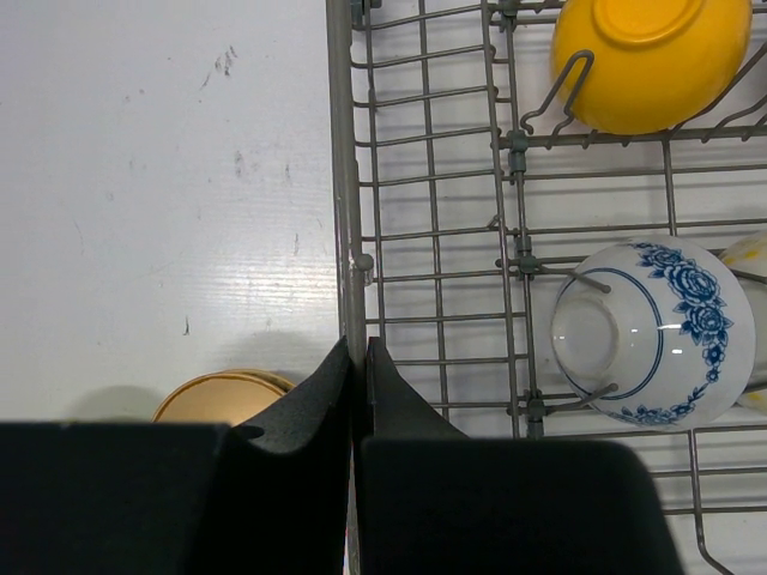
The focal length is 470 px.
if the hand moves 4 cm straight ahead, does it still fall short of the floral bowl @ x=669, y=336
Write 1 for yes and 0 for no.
1

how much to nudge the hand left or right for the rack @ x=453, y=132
Close to 5.6 cm to the right.

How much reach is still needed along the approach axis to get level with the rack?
I'd say 22.9 cm.

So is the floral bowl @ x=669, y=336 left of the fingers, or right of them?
Right, as far as I can tell.

